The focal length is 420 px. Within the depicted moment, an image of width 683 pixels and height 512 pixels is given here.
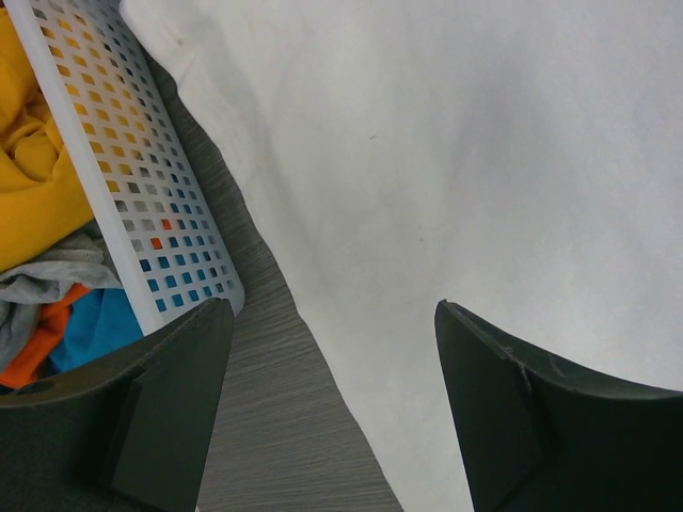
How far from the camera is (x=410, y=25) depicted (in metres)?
0.216

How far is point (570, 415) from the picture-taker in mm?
64

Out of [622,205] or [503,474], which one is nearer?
[503,474]

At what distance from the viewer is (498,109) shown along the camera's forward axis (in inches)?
8.04

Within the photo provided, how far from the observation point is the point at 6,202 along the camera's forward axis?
0.600 feet

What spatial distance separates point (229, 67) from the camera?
0.875 feet

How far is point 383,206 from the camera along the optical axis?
0.238 metres

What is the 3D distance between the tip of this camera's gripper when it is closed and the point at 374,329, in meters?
0.109

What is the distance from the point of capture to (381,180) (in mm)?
236

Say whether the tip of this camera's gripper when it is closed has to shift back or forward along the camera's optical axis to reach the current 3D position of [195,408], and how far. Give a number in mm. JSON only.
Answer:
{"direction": "back", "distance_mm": 38}

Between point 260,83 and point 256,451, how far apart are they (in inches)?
10.24

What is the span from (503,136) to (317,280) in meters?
0.134

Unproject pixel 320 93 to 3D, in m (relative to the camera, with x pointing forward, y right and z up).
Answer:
(0.244, -0.013, 0.096)

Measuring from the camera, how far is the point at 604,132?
187 mm

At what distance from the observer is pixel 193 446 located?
110mm

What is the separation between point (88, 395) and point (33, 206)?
16.0 cm

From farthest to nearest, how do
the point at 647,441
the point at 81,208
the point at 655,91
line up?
1. the point at 81,208
2. the point at 655,91
3. the point at 647,441

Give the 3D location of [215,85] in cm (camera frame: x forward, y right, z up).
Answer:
(26.9, -8.2, 11.1)

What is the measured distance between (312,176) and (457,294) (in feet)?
0.361

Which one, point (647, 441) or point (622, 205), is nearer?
point (647, 441)

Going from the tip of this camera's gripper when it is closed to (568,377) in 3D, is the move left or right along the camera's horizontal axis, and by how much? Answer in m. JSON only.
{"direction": "right", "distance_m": 0.047}

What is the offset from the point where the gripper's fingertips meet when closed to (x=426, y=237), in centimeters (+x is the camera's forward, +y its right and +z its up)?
(8.1, 4.9, 3.0)

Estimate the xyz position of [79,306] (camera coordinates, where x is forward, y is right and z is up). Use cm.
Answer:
(22.1, -14.0, -2.6)

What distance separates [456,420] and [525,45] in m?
0.172

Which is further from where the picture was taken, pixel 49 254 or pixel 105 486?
pixel 49 254

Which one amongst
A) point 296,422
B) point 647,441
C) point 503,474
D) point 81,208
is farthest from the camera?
point 296,422

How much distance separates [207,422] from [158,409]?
37 mm
